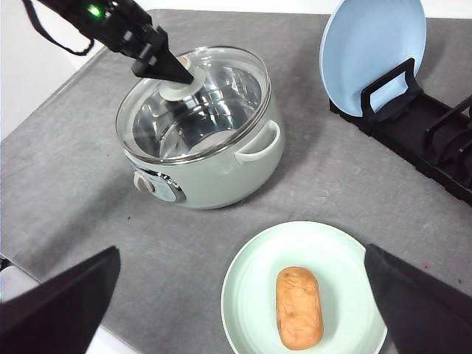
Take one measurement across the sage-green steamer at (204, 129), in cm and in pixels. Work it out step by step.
Physical size: about 22.5 cm
Opposite edges: (125, 155), (275, 106)
Size in pixels = sqrt((275 - 125)^2 + (155 - 106)^2) = 158 px
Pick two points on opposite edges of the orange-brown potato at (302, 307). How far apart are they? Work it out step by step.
Physical size: about 5.0 cm
Opposite edges: (277, 309), (321, 307)
Size in pixels = sqrt((321 - 277)^2 + (309 - 307)^2) = 44 px
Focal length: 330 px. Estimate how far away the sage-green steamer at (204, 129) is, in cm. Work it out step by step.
Depth = focal length * physical size / size in pixels = 330 * 22.5 / 158 = 47.0 cm
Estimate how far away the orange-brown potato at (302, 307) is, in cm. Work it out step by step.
Depth = focal length * physical size / size in pixels = 330 * 5.0 / 44 = 37.5 cm
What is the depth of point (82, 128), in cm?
75.4
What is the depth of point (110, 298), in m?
0.10
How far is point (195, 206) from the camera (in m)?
0.50
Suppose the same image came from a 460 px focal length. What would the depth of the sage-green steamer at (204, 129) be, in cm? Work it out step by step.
Depth = focal length * physical size / size in pixels = 460 * 22.5 / 158 = 65.5 cm
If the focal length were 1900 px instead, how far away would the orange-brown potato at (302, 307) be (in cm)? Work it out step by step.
Depth = focal length * physical size / size in pixels = 1900 * 5.0 / 44 = 215.9 cm
